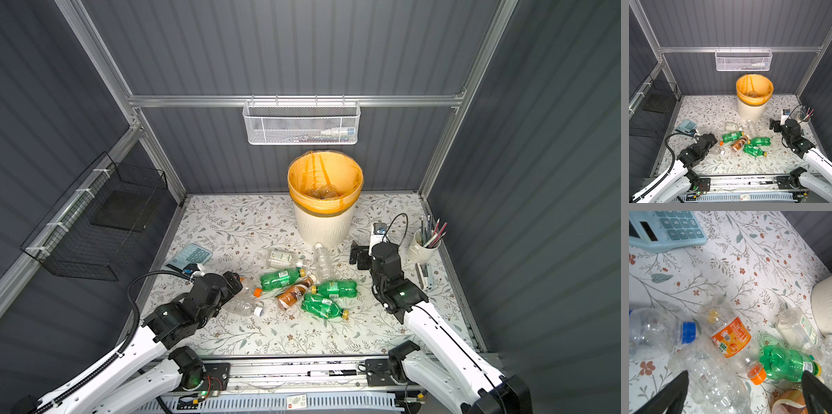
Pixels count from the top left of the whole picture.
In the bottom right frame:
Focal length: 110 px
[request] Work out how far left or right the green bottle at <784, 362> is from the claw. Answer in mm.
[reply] Right: 75mm.
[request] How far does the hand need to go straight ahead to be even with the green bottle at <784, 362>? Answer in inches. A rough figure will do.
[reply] 3in.
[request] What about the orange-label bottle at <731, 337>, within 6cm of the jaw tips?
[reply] No.
